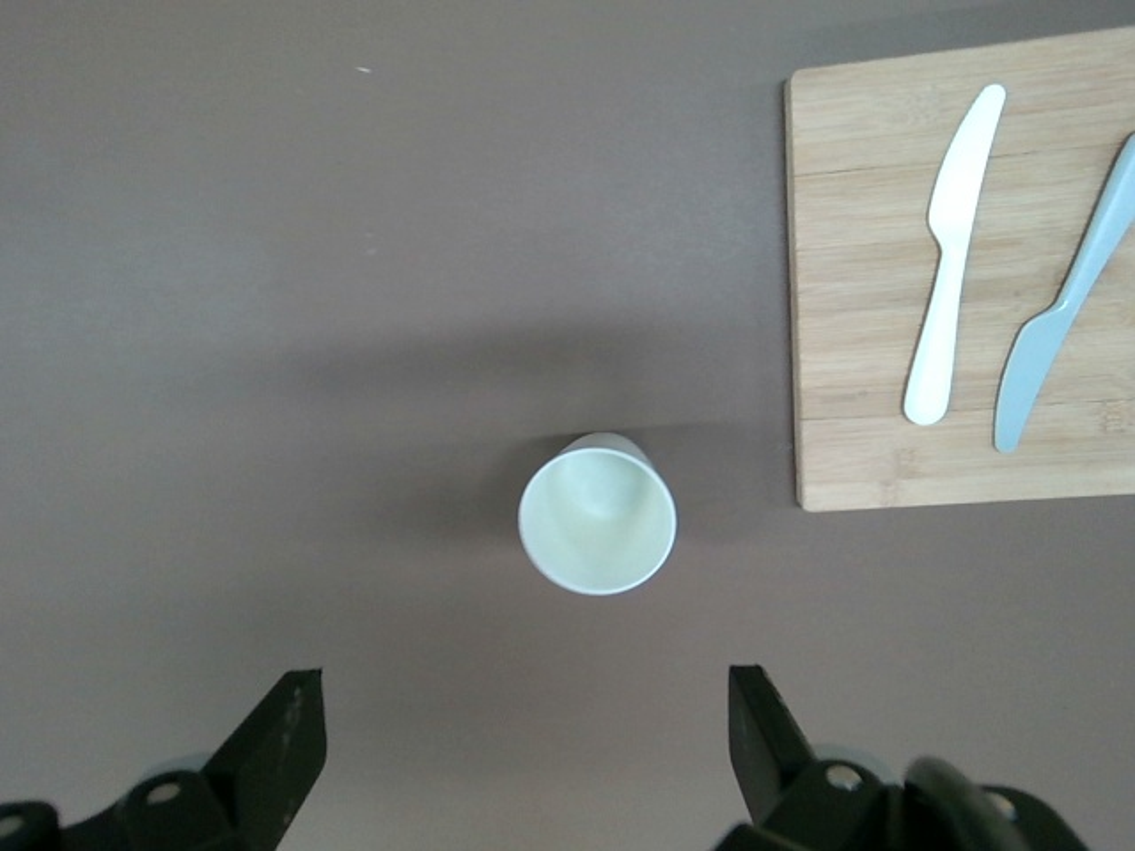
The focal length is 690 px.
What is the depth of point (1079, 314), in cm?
35.9
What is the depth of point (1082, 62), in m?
0.336
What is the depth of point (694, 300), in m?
0.390
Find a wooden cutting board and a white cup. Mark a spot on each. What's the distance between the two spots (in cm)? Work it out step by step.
Wooden cutting board: pixel (873, 124), depth ≈ 35.0 cm
White cup: pixel (596, 506), depth ≈ 40.9 cm
Difference across the image ≈ 24.6 cm
Depth difference = 40.9 - 35.0 = 5.9 cm
Distance = √(difference across the image² + depth difference²) = √(24.6² + 5.9²) = 25.3 cm
